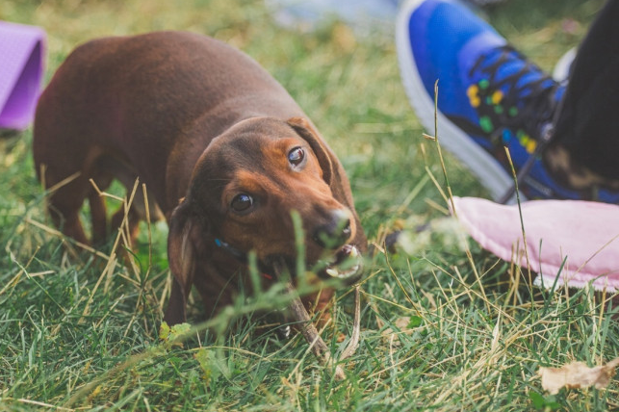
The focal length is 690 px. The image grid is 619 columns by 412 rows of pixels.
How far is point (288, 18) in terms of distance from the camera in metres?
5.19

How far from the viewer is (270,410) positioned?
76.0 inches

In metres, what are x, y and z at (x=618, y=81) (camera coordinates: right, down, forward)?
(1.18, -0.48, 2.66)

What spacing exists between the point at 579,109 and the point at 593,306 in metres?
0.95

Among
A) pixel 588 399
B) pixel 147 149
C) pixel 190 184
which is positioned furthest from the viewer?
pixel 147 149

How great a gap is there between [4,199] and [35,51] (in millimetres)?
1056

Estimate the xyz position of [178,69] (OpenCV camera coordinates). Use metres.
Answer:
(-0.50, -0.52, 2.64)

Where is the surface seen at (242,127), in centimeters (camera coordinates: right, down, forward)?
(-22, -25, 222)

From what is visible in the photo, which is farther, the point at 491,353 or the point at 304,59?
the point at 304,59

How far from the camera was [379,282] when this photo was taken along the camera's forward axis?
100 inches

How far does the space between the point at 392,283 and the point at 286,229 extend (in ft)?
2.19

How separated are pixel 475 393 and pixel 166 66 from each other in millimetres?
1636

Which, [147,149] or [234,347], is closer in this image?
[234,347]

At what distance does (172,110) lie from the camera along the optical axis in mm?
2582

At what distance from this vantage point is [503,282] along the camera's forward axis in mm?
2391

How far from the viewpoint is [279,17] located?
17.0 ft

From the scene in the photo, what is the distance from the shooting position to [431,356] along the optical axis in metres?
2.10

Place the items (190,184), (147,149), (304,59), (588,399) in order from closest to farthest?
(588,399)
(190,184)
(147,149)
(304,59)

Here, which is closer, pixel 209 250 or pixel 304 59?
pixel 209 250

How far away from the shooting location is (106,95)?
274cm

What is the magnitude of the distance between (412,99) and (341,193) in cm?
146

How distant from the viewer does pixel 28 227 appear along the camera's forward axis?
2911 millimetres

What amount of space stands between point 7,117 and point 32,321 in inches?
77.1
